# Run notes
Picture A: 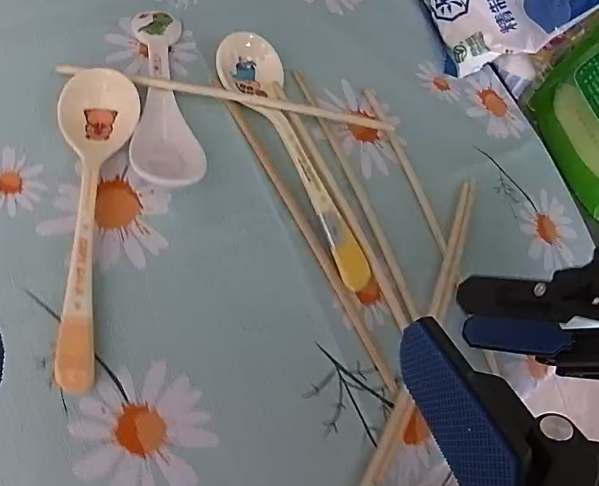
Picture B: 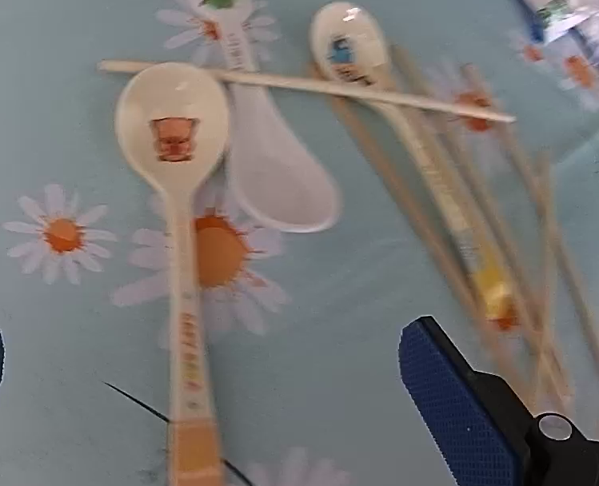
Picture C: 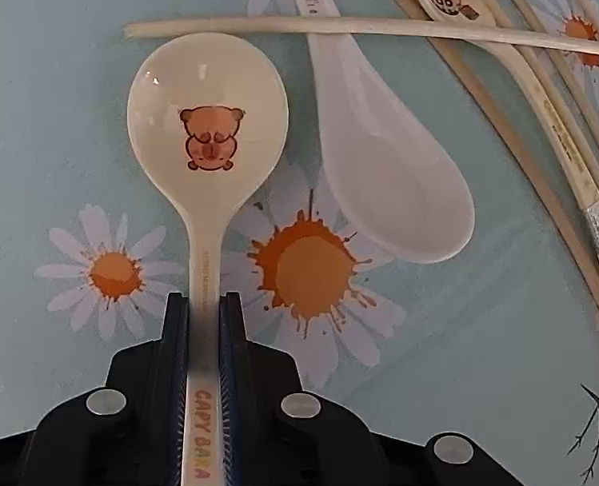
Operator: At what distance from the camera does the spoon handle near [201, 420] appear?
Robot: 119 mm
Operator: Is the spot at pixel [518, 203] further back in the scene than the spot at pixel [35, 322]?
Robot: yes
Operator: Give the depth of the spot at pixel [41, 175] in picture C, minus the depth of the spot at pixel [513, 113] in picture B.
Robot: -132 mm
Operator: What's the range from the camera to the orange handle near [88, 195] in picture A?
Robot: 207 mm
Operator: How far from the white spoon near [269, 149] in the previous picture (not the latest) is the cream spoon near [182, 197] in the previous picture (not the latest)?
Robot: 38 mm
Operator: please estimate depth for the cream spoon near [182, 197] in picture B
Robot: 169 mm
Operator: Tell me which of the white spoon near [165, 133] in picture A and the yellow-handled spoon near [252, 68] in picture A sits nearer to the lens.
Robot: the white spoon
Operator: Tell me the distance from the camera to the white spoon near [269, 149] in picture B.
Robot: 184 mm
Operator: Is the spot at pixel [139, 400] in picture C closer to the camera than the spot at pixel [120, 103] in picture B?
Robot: yes
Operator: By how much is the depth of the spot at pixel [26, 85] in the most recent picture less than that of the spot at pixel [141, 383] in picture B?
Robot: 31 mm
